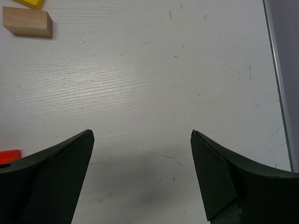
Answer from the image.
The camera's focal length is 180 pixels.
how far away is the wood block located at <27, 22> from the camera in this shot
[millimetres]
~227 mm
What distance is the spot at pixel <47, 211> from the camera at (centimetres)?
~8.4 cm
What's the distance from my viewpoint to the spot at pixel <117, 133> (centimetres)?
~27.1 cm
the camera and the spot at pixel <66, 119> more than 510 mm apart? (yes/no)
no
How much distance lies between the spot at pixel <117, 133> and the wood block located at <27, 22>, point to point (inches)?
~7.3 in
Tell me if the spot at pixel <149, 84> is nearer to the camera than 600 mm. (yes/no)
yes
